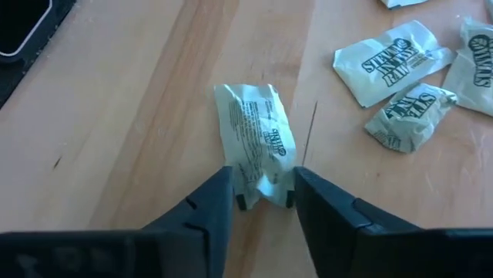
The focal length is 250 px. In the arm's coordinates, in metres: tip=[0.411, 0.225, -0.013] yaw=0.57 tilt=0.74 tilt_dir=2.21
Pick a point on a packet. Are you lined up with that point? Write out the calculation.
Packet: pixel (265, 184)
Spot straight below the gripper: (268, 180)
Gap right in the picture ≈ -0.002 m
Gap up in the picture ≈ -0.003 m
Picture right, in the arm's axes = (cos(yaw), sin(yaw)) = (cos(0.57), sin(0.57)) = (0.842, 0.540)
Picture up, in the arm's axes = (-sin(yaw), cos(yaw)) = (-0.540, 0.842)
Move = gap right × picture right + gap up × picture up = -0.002 × (0.842, 0.540) + (-0.003) × (-0.540, 0.842) = (0.000, -0.004) m
Goal = tip + move = (0.411, 0.225) + (0.000, -0.004) = (0.411, 0.221) m
Length of the move = √(0.000² + (-0.004)²) = 0.004 m
Lined up (within 0.02 m)? 0.004 < 0.02, so yes
